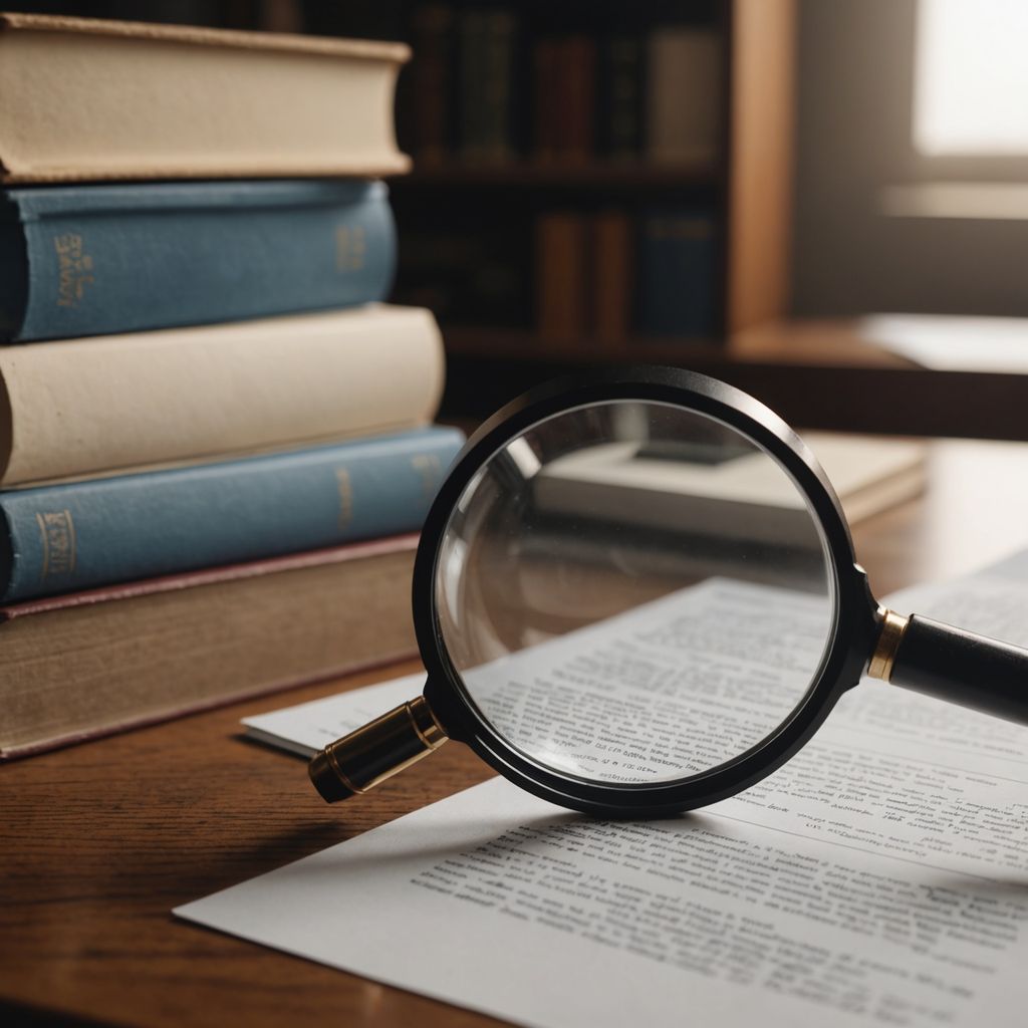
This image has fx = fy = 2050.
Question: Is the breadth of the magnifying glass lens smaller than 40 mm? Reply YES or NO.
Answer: NO

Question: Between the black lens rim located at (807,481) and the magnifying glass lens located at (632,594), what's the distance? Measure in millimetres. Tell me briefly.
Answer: Roughly 78 mm in a straight line.

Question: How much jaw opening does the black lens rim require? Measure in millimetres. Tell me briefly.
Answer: The black lens rim: about 101 mm.

